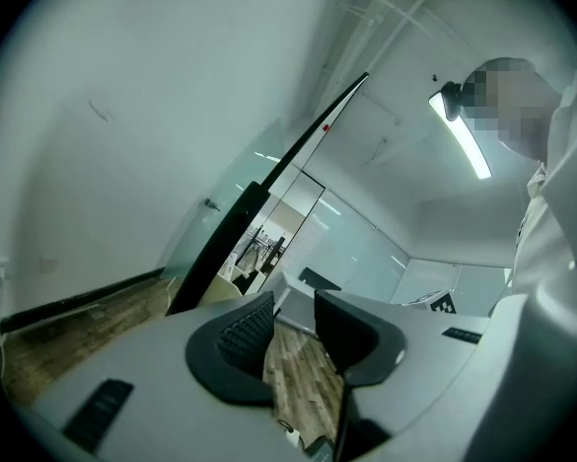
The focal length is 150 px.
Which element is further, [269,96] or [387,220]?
[387,220]

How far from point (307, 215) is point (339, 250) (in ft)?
2.614

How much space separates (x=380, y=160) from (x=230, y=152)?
250.9 cm

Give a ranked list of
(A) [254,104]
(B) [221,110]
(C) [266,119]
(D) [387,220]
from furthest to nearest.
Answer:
(D) [387,220], (C) [266,119], (A) [254,104], (B) [221,110]

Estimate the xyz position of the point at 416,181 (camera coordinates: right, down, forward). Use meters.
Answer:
(2.499, -0.935, 2.244)

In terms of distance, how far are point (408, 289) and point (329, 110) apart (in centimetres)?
326.8

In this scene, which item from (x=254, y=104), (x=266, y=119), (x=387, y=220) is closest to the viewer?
(x=254, y=104)

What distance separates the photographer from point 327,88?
5.018ft

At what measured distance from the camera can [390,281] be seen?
2500 mm

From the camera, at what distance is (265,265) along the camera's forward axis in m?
2.347

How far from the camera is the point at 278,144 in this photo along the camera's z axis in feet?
6.690

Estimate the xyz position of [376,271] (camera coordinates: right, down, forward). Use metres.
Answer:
(1.608, 0.776, 2.468)

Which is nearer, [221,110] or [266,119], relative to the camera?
[221,110]

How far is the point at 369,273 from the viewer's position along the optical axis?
244.7 centimetres

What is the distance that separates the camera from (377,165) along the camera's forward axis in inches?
99.33

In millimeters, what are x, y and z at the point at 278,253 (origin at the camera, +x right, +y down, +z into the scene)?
(-156, 352, 2340)

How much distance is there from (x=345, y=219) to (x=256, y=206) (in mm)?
2427

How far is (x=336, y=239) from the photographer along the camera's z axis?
2.394 metres

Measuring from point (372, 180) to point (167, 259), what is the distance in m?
3.364

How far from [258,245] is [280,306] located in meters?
1.003

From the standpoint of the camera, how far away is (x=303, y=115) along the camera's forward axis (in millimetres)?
2270

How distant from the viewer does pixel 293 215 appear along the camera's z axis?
2395 millimetres

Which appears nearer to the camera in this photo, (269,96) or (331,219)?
(269,96)
